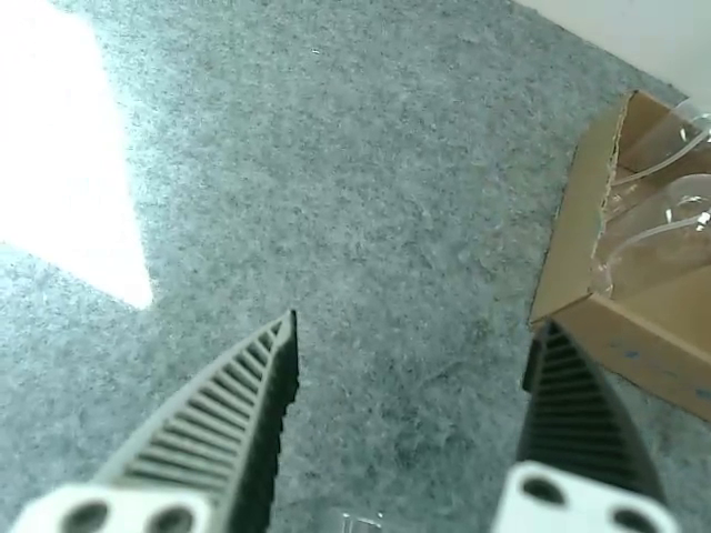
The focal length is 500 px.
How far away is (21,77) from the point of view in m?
0.25

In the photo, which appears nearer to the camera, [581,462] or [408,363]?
[581,462]

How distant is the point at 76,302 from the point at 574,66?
32.8 cm

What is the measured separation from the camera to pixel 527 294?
26.5 cm

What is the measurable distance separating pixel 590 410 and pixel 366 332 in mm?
151

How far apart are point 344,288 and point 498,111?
15.3cm

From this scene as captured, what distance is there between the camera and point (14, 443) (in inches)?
7.72

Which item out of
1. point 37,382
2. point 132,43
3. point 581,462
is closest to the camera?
point 581,462

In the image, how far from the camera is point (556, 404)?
98 millimetres

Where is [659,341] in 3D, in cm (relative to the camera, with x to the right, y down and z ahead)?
(13.6, 3.0, 22.5)

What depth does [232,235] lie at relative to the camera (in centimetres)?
24.4

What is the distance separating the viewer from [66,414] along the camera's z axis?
203mm

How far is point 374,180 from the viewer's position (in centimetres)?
27.1

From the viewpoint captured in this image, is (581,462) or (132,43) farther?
(132,43)

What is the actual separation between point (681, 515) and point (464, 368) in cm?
12.5

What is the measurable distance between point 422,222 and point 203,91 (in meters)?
0.14

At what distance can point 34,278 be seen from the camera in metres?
0.22

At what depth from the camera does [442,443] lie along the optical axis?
0.750 feet

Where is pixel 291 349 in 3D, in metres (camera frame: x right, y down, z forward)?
(-0.016, 0.019, 0.124)

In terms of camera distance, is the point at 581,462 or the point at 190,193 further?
the point at 190,193

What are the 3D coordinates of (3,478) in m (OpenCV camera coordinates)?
(-0.135, 0.078, 0.191)

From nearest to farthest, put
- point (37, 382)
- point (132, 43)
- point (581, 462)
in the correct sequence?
point (581, 462) < point (37, 382) < point (132, 43)

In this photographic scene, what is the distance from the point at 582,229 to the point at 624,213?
56mm
